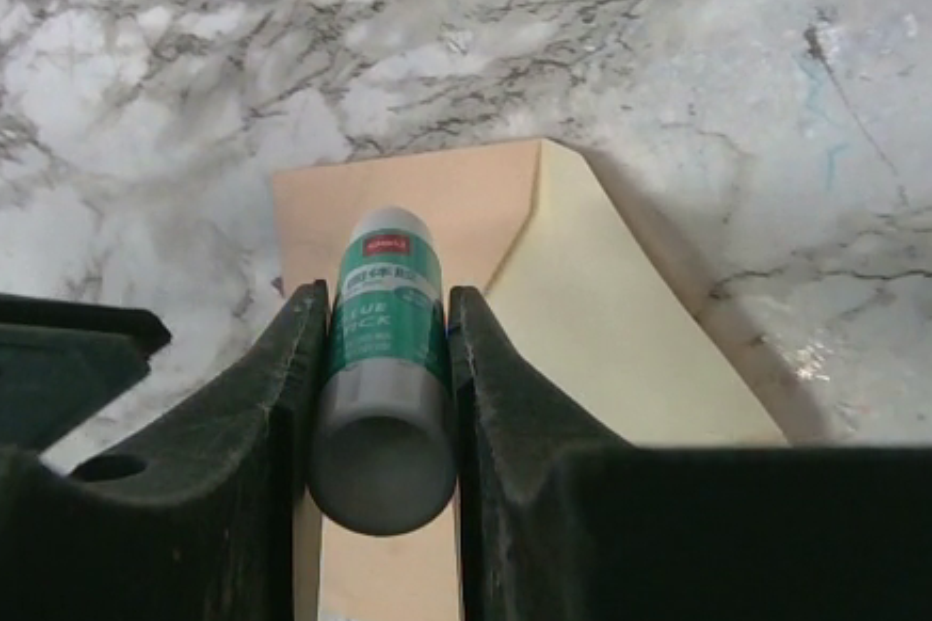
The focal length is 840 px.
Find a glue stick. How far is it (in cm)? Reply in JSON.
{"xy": [380, 470], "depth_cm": 10.5}
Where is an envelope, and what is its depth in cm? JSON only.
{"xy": [527, 229], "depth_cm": 23.6}
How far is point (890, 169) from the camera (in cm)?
18.0
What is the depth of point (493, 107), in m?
0.24
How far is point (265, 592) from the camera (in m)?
0.08
